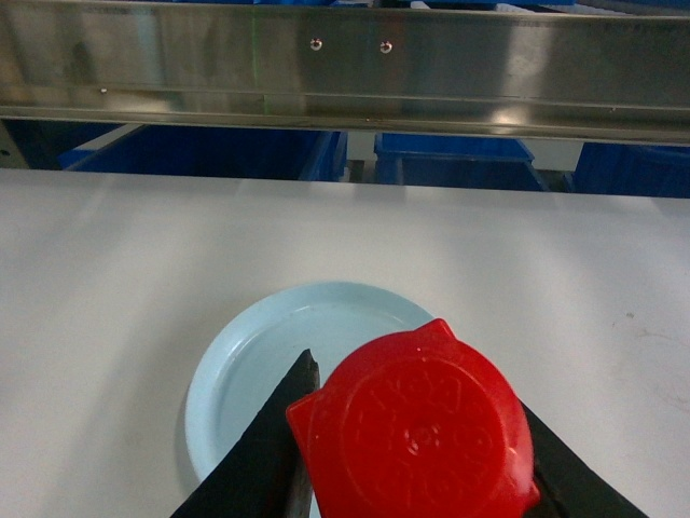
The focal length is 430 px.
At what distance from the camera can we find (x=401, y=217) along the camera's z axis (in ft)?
1.442

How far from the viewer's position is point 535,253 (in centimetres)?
40.8

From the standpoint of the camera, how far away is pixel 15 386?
29.2cm

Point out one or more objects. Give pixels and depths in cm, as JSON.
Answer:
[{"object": "red block", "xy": [415, 433], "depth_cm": 6.2}, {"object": "pale-blue plate", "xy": [243, 362], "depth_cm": 29.9}]

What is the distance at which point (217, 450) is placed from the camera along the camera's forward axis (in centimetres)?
25.5

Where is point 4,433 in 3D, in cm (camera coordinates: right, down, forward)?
(-21.9, 10.4, 26.8)

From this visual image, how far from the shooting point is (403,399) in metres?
0.065

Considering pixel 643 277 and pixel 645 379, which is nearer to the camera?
pixel 645 379

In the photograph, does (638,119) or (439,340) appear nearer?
(439,340)

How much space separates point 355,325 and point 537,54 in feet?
0.871

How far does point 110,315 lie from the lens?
33.9 centimetres

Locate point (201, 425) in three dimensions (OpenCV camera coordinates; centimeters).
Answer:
(-9.2, 9.6, 25.9)

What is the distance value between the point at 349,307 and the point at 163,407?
0.147 metres

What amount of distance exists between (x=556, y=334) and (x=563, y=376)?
40mm

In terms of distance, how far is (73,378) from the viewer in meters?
0.297

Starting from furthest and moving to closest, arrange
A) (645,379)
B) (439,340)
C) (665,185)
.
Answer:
(665,185) → (645,379) → (439,340)

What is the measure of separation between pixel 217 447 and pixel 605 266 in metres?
0.364

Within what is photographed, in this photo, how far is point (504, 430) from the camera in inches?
2.32
